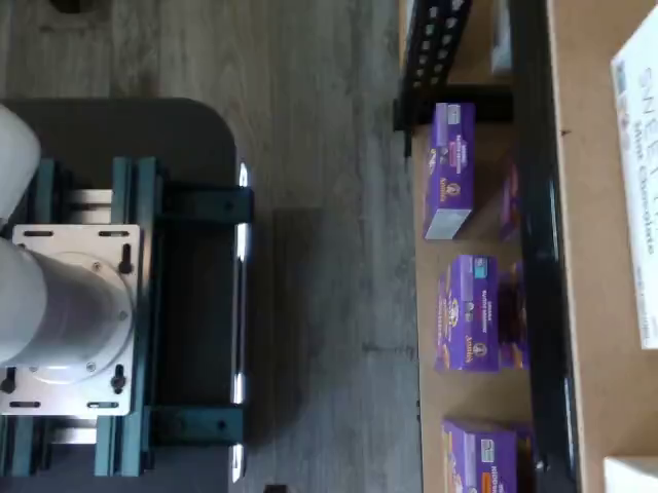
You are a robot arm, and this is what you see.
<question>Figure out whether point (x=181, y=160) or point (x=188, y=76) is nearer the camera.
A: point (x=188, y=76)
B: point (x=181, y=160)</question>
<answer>B</answer>
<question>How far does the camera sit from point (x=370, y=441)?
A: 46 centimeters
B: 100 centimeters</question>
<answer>B</answer>
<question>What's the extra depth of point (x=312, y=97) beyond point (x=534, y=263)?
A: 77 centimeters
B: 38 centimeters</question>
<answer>A</answer>
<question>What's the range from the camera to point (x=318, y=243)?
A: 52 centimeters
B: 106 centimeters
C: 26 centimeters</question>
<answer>B</answer>
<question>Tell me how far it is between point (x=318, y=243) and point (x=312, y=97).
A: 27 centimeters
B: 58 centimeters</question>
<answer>A</answer>
